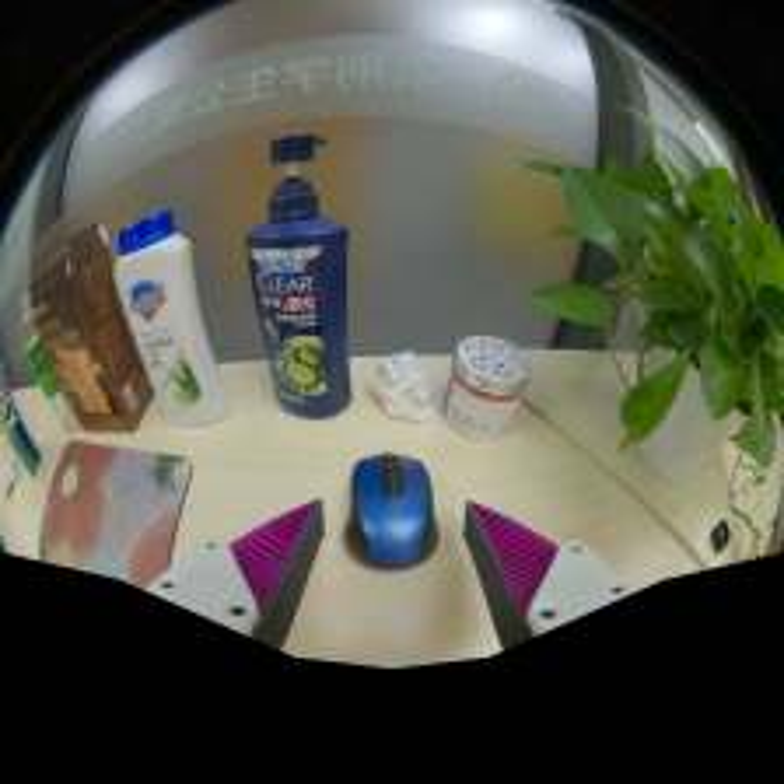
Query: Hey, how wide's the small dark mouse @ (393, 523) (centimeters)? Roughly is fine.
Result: The small dark mouse @ (393, 523) is roughly 5 centimeters across.
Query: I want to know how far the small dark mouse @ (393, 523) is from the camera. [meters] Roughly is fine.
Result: The small dark mouse @ (393, 523) is at a depth of 0.17 meters.
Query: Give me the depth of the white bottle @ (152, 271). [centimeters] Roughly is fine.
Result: The z-distance from the camera to the white bottle @ (152, 271) is 16 centimeters.
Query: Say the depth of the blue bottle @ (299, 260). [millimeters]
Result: The distance from the camera to the blue bottle @ (299, 260) is 180 millimeters.
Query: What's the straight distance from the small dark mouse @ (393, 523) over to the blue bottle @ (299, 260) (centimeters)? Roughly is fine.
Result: The direct distance between the small dark mouse @ (393, 523) and the blue bottle @ (299, 260) works out to 17 centimeters.
